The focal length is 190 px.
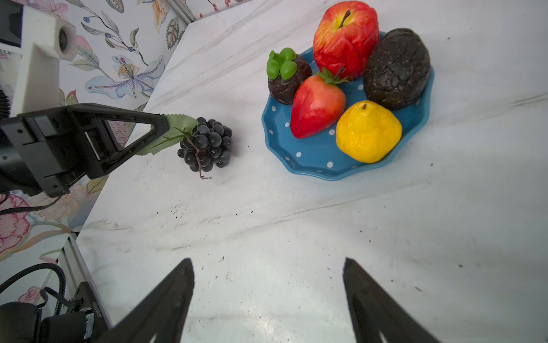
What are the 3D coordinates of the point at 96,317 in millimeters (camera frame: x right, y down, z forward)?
(-317, 266, 355)

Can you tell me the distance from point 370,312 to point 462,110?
216 mm

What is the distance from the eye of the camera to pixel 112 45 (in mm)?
540

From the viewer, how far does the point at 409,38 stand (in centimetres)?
17.1

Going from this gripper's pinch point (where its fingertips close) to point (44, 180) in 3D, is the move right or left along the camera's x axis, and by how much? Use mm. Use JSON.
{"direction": "left", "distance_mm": 182}

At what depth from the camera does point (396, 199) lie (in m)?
0.190

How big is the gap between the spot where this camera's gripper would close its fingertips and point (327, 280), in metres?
0.133

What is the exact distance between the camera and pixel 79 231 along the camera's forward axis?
1.855 ft

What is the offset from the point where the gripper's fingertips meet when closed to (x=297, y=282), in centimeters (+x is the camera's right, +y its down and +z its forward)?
(3.2, 7.1, 11.5)

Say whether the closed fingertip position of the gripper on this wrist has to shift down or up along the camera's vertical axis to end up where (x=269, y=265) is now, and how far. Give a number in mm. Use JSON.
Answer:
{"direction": "down", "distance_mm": 64}

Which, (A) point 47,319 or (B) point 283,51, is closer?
(B) point 283,51

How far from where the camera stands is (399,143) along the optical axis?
184 millimetres

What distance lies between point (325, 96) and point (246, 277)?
0.731 feet

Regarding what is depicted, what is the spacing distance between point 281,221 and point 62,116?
0.229m

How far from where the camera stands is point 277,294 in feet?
0.710

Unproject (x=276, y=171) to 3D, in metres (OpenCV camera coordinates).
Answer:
(0.013, 0.009, 0.273)

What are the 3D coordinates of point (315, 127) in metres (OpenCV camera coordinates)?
(0.056, -0.040, 0.223)

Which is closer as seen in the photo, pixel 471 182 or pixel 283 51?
pixel 471 182

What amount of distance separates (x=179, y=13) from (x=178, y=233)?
67.4 cm

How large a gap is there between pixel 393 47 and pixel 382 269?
190mm

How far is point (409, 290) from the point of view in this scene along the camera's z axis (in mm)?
164

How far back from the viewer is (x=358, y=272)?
82mm

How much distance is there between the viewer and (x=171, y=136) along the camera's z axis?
22.0 centimetres

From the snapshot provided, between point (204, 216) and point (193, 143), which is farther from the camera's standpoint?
point (204, 216)

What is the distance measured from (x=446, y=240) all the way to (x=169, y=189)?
16.26 inches

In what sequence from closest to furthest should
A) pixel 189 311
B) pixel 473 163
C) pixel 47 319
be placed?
pixel 473 163, pixel 189 311, pixel 47 319

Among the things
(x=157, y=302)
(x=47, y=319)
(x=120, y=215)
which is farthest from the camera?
(x=120, y=215)
